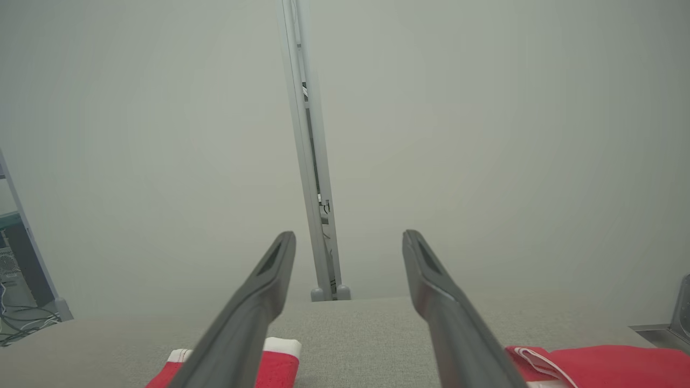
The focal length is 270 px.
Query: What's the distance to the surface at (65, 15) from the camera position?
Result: 60 centimetres
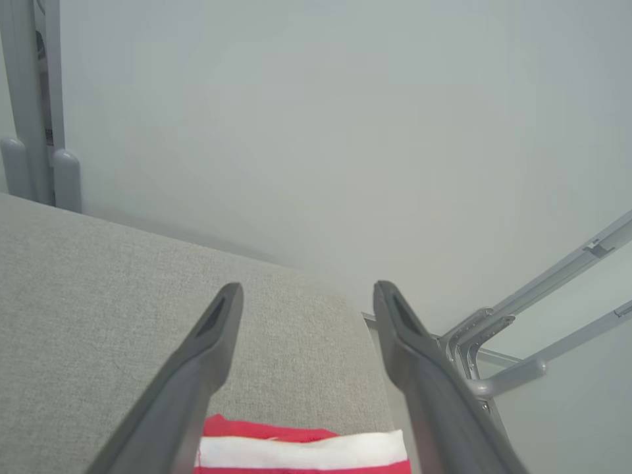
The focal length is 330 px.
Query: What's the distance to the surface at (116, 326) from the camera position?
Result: 25 centimetres
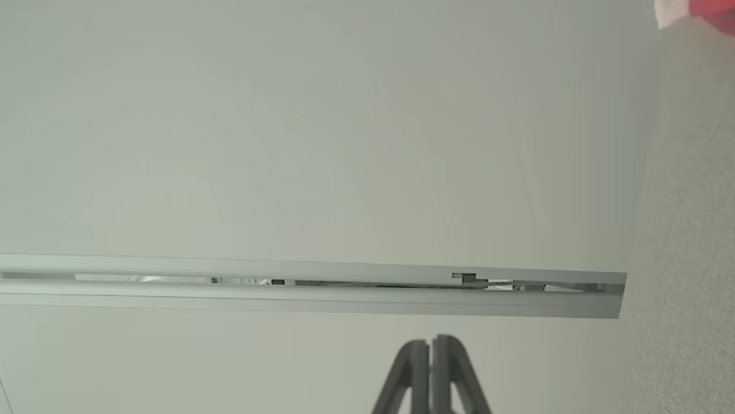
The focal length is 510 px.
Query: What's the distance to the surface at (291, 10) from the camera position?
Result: 59 centimetres
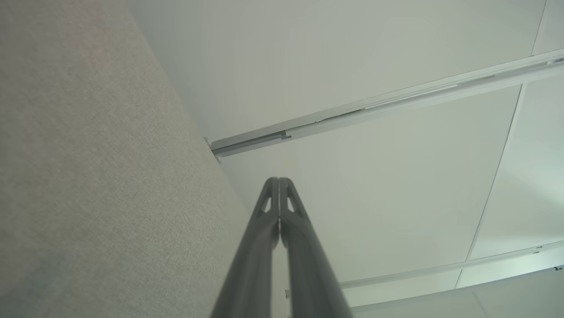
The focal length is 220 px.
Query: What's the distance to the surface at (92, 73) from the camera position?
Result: 18 centimetres
